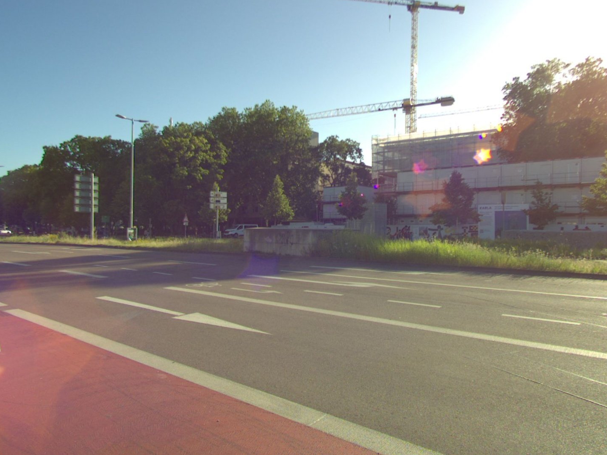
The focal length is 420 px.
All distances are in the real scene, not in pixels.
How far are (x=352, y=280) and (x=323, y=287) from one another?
4.29 feet

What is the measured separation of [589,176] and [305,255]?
122ft

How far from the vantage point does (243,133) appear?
7916cm

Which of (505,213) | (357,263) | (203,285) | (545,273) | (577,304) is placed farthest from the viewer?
(505,213)

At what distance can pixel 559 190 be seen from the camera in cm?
4348

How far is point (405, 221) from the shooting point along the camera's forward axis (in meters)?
53.7

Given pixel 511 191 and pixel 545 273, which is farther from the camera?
pixel 511 191

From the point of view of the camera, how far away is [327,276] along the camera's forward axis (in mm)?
11475

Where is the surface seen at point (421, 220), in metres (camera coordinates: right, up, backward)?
(14.58, 0.89, -52.44)

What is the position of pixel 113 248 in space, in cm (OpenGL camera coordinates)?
(-1165, -125, -2571)

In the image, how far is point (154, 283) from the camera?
35.3ft

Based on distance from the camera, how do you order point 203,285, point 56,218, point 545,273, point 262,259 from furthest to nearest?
point 56,218
point 262,259
point 545,273
point 203,285

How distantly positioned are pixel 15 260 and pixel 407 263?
55.9 ft

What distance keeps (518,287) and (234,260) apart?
10899 millimetres

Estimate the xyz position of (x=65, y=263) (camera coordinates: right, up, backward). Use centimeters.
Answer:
(-970, -142, -1709)

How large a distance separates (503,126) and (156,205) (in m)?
55.6

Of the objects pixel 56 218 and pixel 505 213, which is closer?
pixel 505 213

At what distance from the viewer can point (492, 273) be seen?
11.8 m

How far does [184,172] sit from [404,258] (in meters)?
50.0

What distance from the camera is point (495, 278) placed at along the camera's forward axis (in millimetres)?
10787

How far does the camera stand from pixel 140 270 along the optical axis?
13920mm

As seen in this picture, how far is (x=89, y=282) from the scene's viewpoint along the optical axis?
1115cm
